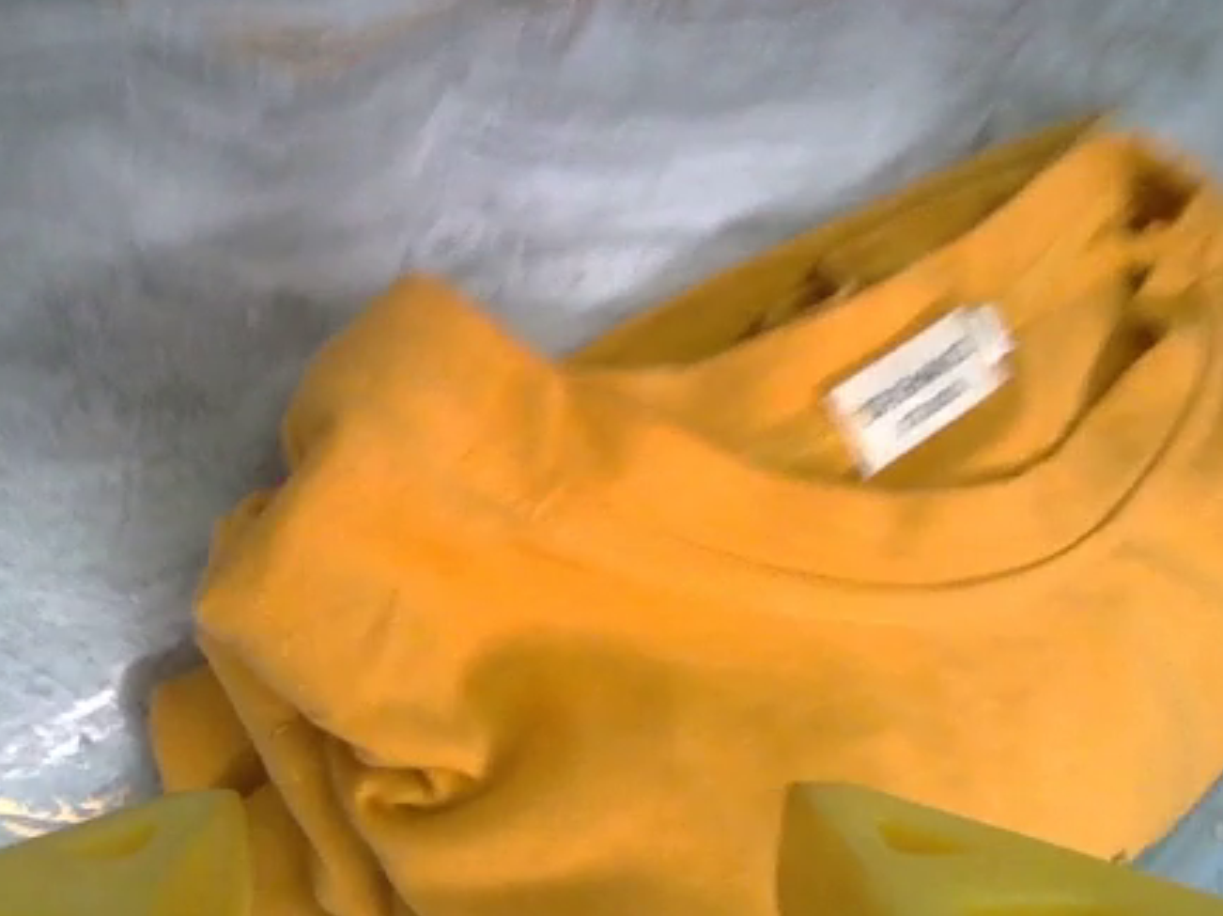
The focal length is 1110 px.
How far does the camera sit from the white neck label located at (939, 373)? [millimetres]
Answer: 205 millimetres
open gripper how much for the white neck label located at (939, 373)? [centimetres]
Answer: 2 centimetres
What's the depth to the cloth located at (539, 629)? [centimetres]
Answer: 16 centimetres
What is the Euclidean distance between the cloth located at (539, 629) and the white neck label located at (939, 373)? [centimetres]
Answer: 10 centimetres
